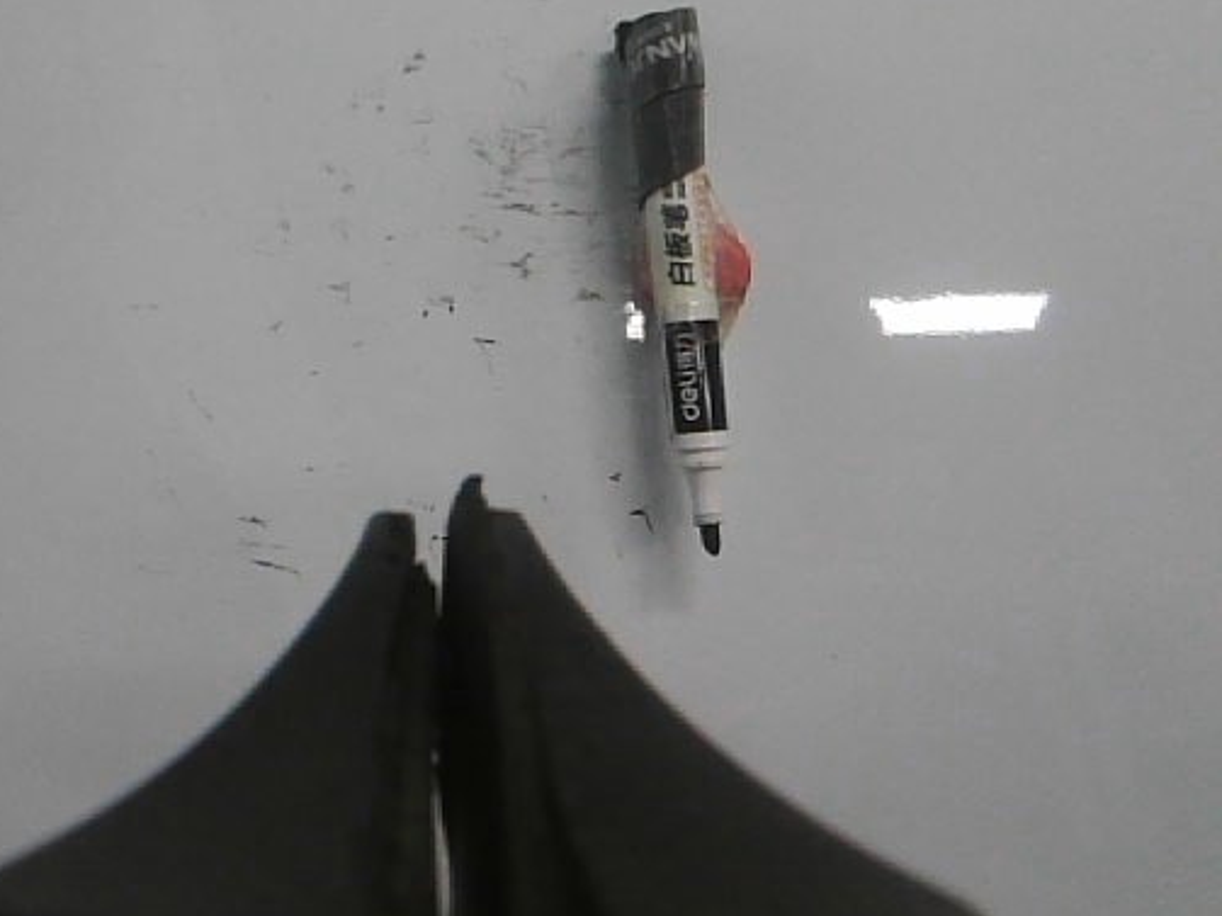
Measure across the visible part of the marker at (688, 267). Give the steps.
True span ≈ 12.6 cm
Edges: (654, 12), (721, 506)
Span in pixels = √((721 - 654)² + (506 - 12)²) = 499 px
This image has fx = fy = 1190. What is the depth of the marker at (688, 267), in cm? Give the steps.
Distance = focal length · true span / span in pixels = 1190 · 12.6 / 499 = 30.0 cm
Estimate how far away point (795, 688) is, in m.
0.31
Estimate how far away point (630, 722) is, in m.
0.08
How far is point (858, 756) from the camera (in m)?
0.31
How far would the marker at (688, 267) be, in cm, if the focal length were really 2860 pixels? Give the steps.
Distance = focal length · true span / span in pixels = 2860 · 12.6 / 499 = 72.2 cm
